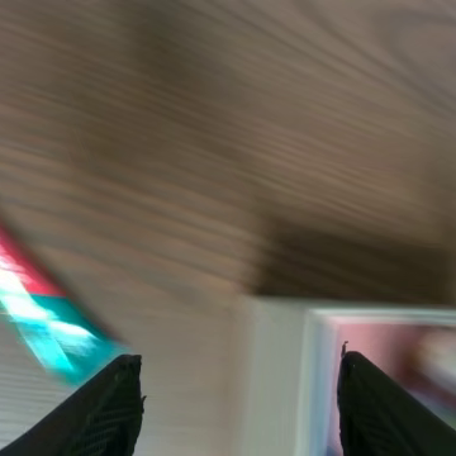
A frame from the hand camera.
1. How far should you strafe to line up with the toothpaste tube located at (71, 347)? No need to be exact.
Maybe 3 in to the left.
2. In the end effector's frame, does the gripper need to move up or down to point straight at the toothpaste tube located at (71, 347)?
The gripper should go down.
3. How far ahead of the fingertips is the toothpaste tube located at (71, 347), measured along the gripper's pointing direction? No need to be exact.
That'd be 4 in.
